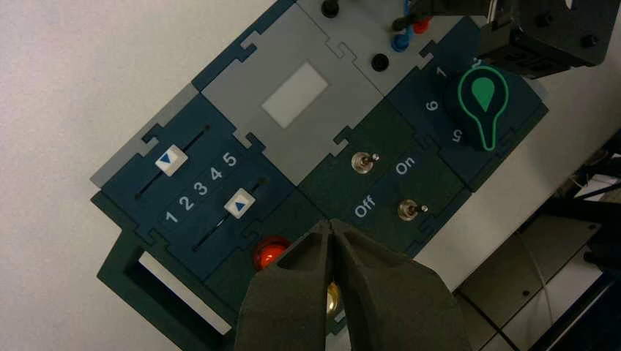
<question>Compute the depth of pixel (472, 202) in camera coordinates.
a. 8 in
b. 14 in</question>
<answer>b</answer>
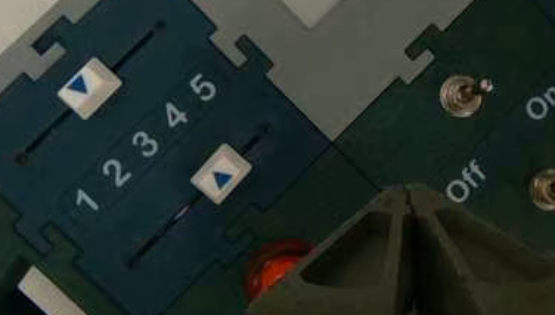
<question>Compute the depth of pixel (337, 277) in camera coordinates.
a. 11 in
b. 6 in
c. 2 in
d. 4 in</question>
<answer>d</answer>
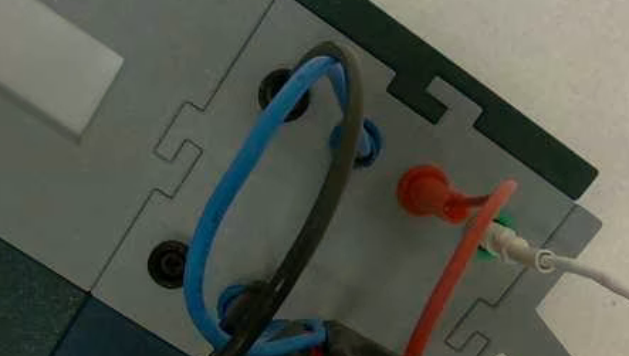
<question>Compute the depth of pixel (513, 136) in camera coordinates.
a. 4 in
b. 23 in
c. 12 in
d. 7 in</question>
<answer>d</answer>
